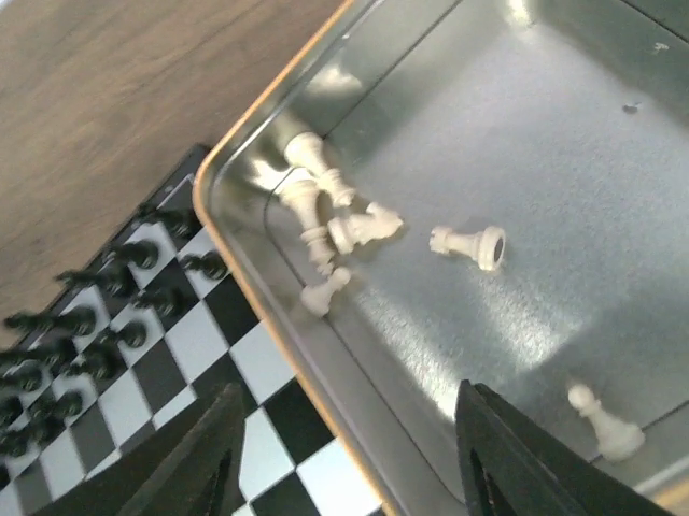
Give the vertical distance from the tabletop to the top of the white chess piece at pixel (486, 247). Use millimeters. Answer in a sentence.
Its top is 18 mm up.
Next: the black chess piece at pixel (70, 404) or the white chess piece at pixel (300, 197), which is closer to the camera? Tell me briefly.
the white chess piece
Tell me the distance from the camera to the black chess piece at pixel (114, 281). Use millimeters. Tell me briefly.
About 241 mm from the camera.
